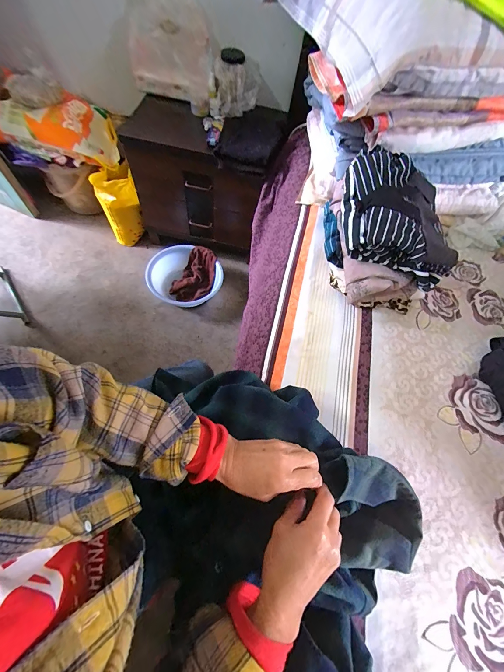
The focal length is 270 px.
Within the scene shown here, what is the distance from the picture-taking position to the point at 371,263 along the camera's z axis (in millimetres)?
569

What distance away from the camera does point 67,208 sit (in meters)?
1.53

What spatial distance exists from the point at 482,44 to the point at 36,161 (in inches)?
66.38

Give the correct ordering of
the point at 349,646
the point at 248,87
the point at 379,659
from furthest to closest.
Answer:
the point at 248,87 > the point at 379,659 > the point at 349,646

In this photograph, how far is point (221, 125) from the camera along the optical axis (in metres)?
1.06

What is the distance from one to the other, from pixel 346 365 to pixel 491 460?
0.31 metres

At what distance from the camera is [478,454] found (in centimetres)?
50.8

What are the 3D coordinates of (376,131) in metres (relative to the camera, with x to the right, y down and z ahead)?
(0.269, -0.441, 0.588)

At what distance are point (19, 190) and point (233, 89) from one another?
128.8 cm

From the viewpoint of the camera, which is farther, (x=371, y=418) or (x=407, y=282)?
(x=407, y=282)

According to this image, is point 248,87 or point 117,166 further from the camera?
point 117,166

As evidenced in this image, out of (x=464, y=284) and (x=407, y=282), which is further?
(x=464, y=284)

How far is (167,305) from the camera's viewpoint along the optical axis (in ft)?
4.26

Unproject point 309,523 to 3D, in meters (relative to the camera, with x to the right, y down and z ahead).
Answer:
(0.064, 0.206, 0.300)

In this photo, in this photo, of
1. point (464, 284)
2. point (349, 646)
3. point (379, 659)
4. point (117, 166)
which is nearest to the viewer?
point (349, 646)

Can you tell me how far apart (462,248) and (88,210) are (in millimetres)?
1812

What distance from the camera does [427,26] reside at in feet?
1.51

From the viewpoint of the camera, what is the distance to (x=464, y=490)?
46.9cm

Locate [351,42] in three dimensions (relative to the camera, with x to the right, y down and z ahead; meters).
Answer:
(0.190, -0.561, 0.521)

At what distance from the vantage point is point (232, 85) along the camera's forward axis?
98.2cm

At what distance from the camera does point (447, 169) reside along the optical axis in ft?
2.39

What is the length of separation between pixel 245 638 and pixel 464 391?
1.901 ft

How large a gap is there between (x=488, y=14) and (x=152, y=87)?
3.712 ft
